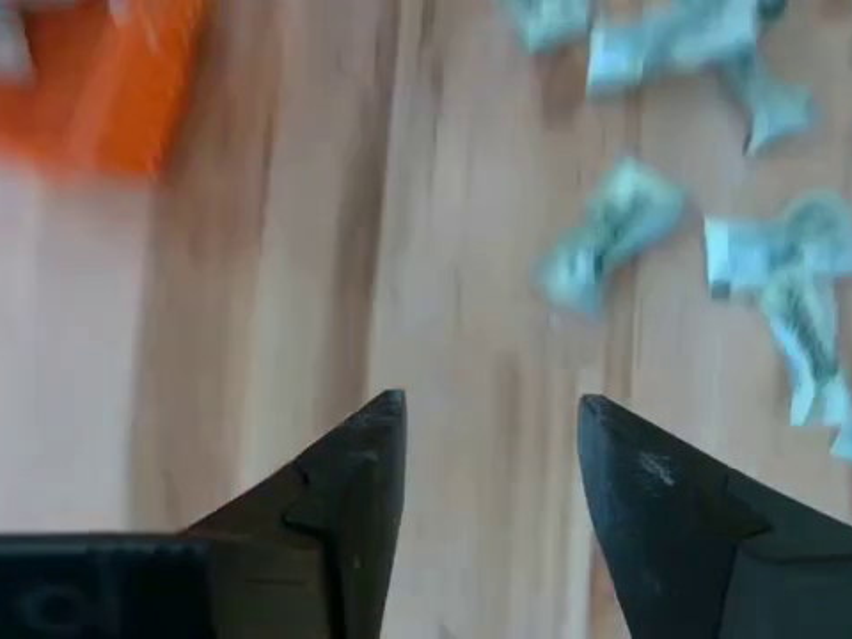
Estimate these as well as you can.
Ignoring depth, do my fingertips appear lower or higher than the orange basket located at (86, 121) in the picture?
The fingertips are lower in the picture.
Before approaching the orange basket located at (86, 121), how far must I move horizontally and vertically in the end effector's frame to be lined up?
Move 11.9 cm to the left and 5.4 cm up.
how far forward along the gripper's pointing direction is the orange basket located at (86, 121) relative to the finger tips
About 8.5 cm, forward only.
